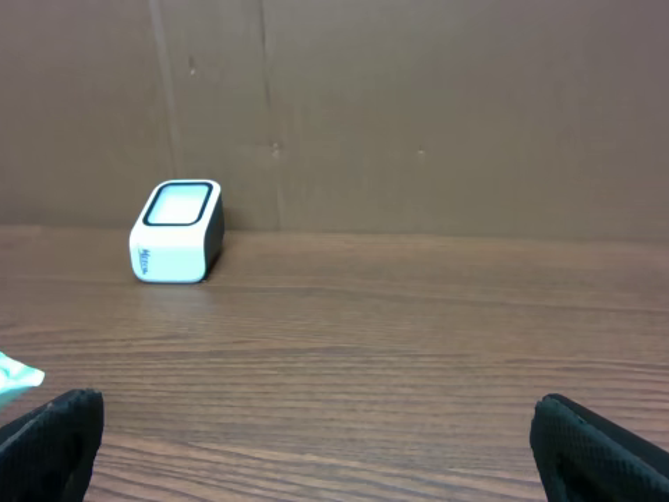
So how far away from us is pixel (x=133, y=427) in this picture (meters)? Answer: about 0.328 meters
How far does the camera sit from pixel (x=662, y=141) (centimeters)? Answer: about 53.9 centimeters
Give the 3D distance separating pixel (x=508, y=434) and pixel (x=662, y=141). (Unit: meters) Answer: about 0.428 meters
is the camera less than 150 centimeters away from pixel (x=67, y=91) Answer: yes
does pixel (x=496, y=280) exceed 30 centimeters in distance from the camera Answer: yes
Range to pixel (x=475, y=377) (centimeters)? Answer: about 37.2 centimeters
